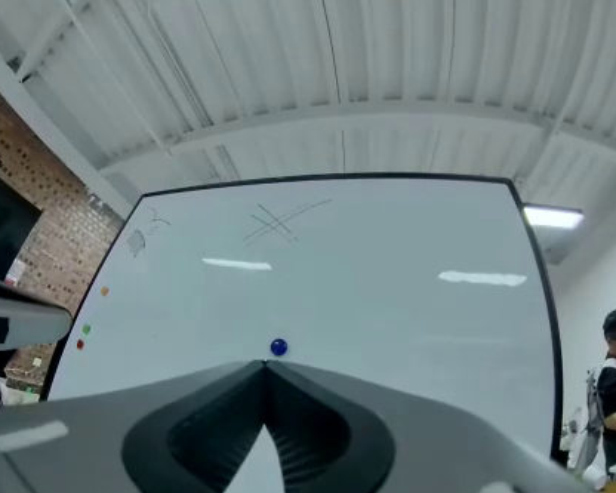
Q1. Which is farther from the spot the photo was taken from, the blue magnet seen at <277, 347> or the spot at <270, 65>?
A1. The spot at <270, 65>

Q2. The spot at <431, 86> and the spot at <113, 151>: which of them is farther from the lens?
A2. The spot at <113, 151>

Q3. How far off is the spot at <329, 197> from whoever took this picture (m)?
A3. Around 0.53 m

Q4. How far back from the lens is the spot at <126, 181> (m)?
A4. Around 1.99 m

